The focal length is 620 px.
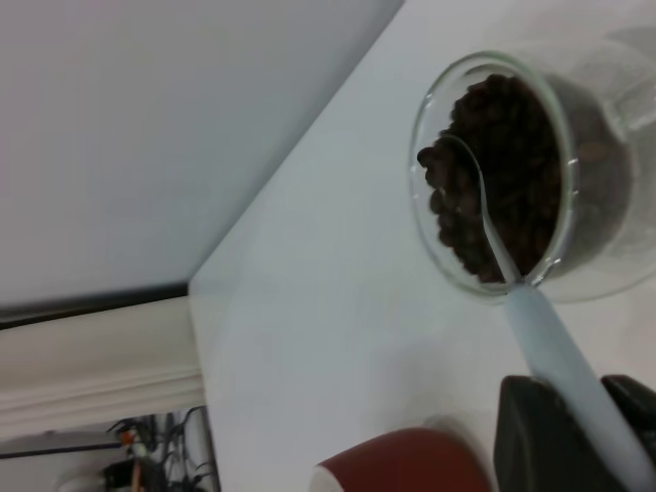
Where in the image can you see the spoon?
(548, 343)

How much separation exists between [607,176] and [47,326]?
0.867 meters

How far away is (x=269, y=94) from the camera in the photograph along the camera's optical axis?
1.607 ft

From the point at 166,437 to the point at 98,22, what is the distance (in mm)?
1462

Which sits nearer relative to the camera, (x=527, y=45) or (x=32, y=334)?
(x=527, y=45)

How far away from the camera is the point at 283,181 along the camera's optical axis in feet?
1.966

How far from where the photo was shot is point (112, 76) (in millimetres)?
433

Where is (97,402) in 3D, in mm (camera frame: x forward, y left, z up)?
(933, 334, -224)

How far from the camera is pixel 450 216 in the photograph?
24.9 centimetres

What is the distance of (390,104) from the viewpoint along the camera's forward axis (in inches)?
16.47

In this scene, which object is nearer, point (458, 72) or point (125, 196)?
point (458, 72)

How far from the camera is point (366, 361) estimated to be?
0.484 meters

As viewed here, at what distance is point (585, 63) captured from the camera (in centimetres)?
26.9

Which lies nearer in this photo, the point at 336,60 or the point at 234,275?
the point at 336,60

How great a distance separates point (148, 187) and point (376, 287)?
277 millimetres

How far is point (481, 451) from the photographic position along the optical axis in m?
0.367

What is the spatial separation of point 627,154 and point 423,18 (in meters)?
0.187

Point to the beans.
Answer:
[513, 174]

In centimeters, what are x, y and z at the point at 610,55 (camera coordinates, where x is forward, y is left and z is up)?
(26.0, -11.9, 8.1)
